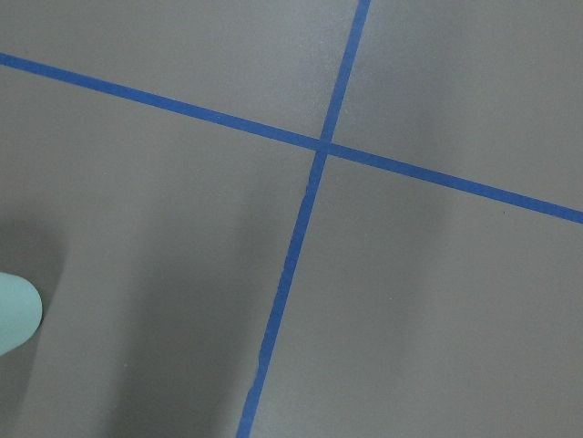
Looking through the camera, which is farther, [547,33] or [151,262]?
[547,33]

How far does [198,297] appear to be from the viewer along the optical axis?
1.115 ft

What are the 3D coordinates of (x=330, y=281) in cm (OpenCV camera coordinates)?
(3.1, 5.3, 34.4)

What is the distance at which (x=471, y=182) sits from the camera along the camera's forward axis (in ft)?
1.168

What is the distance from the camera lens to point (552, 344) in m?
0.341

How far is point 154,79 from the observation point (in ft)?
1.184

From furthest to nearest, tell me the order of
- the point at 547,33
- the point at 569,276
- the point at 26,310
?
the point at 547,33 > the point at 569,276 > the point at 26,310

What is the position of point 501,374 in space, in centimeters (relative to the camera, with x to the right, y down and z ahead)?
(16.9, 12.6, 33.7)

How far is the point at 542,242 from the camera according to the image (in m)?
0.351

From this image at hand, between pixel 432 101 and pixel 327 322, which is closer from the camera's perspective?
pixel 327 322

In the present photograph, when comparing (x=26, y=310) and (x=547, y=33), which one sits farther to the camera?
(x=547, y=33)

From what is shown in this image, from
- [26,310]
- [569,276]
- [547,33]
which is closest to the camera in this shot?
[26,310]

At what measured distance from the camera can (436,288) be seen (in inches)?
13.58

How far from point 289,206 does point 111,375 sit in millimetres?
194

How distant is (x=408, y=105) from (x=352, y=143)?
0.060m

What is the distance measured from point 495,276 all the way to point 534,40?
213mm

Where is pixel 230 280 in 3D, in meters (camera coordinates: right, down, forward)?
(-0.050, 0.052, 0.342)

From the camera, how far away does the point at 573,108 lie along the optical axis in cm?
36.5

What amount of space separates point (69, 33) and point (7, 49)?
0.180 ft

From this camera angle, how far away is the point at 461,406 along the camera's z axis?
0.334 meters

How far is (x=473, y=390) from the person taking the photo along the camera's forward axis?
0.335 metres

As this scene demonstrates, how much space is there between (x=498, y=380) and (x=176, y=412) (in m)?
0.258

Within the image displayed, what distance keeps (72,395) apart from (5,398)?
2.05 inches
